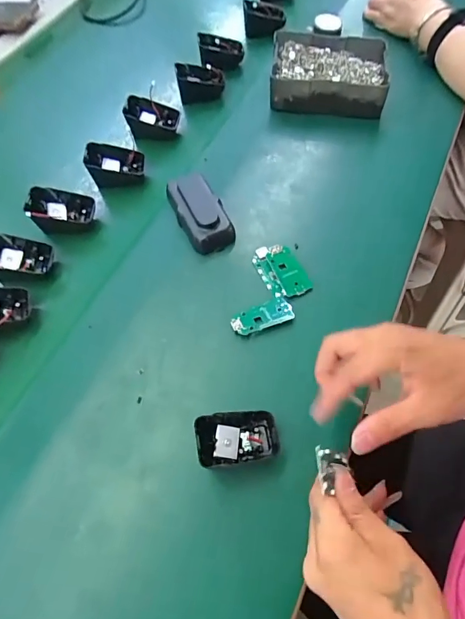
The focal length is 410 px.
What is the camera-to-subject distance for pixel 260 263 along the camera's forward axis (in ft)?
1.495

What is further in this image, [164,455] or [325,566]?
[164,455]

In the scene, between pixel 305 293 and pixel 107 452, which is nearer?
pixel 107 452

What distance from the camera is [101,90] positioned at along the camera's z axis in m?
0.900

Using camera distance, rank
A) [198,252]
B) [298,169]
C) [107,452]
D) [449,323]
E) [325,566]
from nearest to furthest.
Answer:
[325,566], [107,452], [198,252], [298,169], [449,323]

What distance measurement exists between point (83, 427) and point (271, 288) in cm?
23.0

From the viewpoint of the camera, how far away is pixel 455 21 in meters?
0.598

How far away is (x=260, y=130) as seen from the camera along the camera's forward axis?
1.941ft

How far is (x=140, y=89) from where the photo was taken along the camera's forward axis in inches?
36.39

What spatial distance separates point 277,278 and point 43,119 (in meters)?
0.666

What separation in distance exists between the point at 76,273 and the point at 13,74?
0.517 metres

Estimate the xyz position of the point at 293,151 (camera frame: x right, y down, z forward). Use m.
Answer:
(0.087, -0.203, 0.557)

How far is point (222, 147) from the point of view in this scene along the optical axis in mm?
571

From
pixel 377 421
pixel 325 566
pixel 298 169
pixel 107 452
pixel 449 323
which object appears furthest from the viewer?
pixel 449 323

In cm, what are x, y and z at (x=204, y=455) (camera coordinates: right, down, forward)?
(-2.0, 12.1, 32.2)

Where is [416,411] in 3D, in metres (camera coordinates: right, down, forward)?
(0.129, 0.072, 0.262)

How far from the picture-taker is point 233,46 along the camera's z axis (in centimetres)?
66.1

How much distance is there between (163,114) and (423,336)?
483 millimetres

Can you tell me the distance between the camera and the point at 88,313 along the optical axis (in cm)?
44.7

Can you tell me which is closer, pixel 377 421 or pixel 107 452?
pixel 377 421

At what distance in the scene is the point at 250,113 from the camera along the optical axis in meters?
0.613

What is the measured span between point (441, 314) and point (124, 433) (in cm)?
86.0

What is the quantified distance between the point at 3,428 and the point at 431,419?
1.219ft
